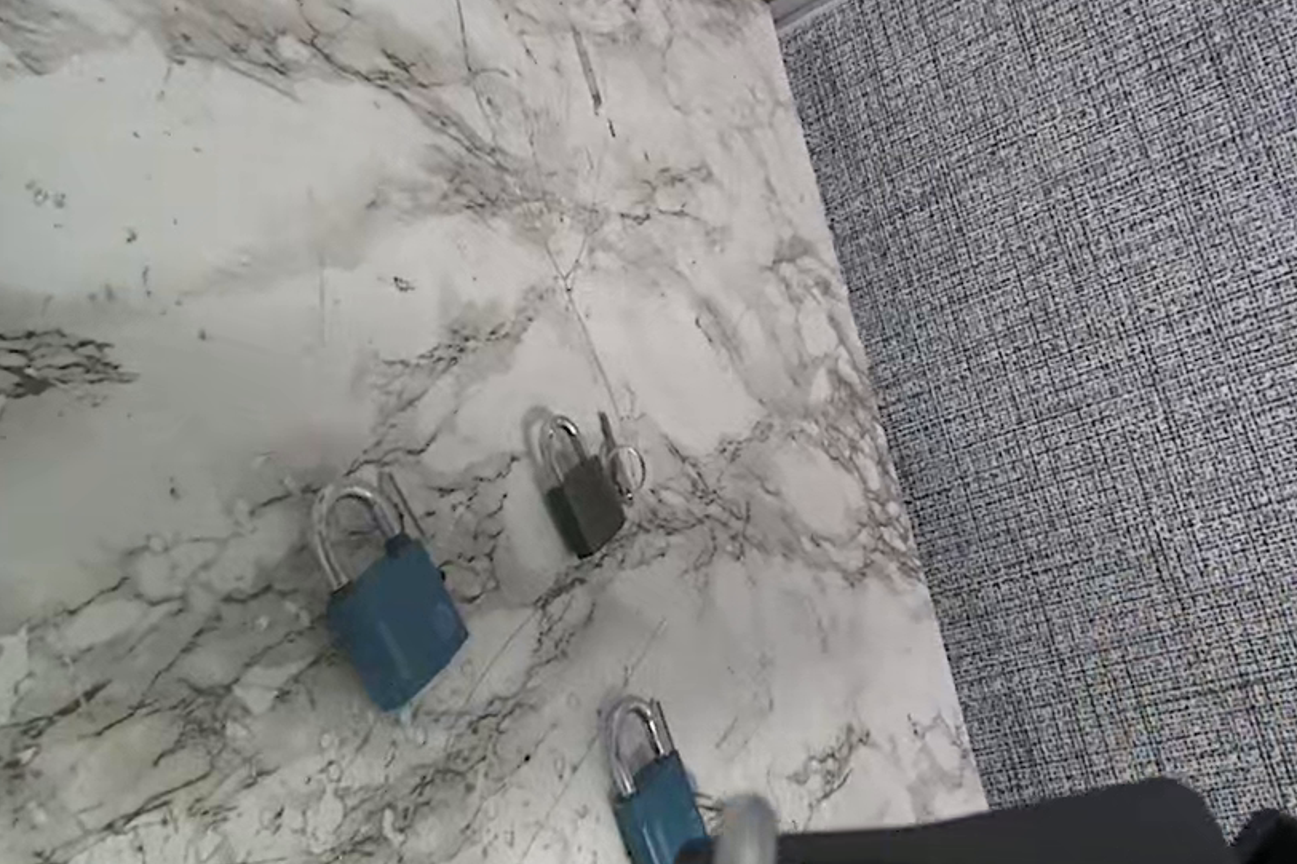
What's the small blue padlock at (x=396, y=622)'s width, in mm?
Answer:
roughly 34 millimetres
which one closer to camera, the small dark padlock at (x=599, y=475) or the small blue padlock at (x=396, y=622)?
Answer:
the small blue padlock
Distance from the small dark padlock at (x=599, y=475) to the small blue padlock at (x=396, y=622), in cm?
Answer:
roughly 12.9 centimetres
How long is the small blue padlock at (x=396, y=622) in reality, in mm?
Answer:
roughly 64 millimetres
